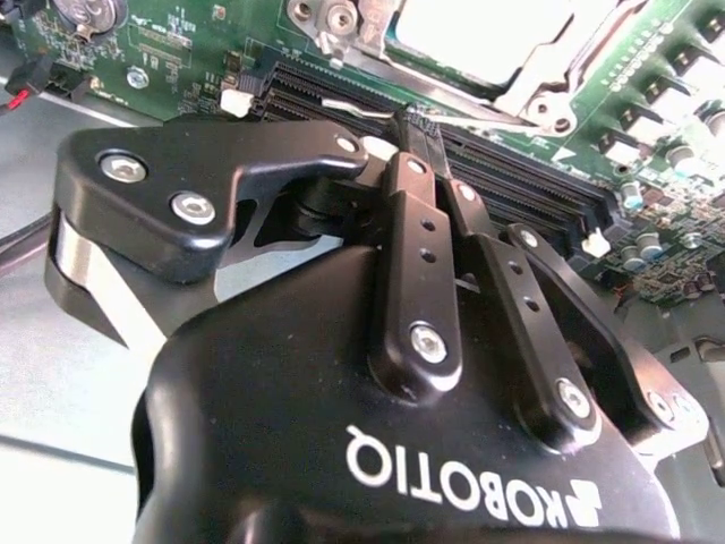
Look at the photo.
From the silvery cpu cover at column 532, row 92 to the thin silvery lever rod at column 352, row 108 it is 5.9cm.
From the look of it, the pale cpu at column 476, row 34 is 12.8cm from the camera.
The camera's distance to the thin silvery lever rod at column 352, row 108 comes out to 15.7cm.
